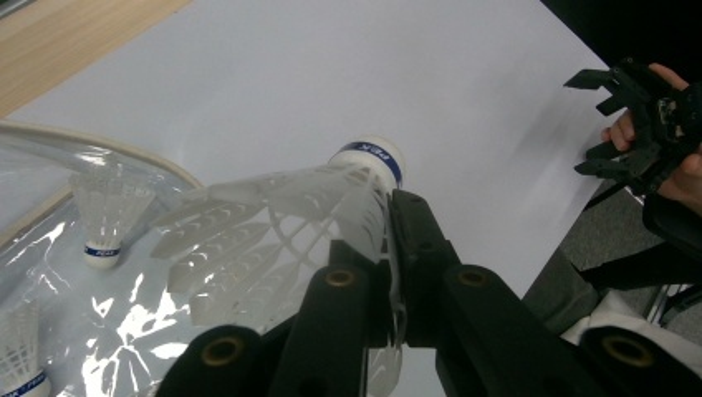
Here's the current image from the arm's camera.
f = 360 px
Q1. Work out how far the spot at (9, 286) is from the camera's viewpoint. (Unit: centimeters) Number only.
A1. 30.1

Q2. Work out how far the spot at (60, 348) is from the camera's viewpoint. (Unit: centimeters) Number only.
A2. 30.0

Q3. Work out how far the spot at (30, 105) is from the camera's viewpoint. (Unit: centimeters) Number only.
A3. 33.3

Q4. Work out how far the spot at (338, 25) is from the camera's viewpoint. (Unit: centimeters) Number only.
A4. 42.7

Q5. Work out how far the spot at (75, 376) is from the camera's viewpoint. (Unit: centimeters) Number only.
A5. 29.8

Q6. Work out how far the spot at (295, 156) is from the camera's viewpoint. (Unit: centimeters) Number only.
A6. 38.2

